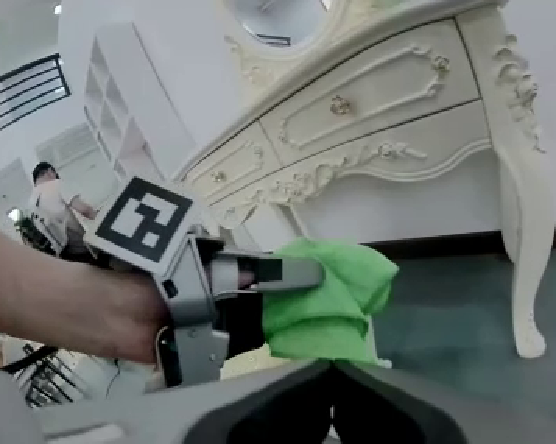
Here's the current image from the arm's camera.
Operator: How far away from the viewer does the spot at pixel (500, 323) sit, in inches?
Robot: About 17.3 in
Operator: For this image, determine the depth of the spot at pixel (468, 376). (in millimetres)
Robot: About 395 mm
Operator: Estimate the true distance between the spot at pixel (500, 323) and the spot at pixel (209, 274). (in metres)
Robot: About 0.770 m
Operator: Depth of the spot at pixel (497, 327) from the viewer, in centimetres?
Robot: About 43.7 cm
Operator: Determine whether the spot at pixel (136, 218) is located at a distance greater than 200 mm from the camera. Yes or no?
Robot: No
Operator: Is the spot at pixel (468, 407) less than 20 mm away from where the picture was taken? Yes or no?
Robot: No
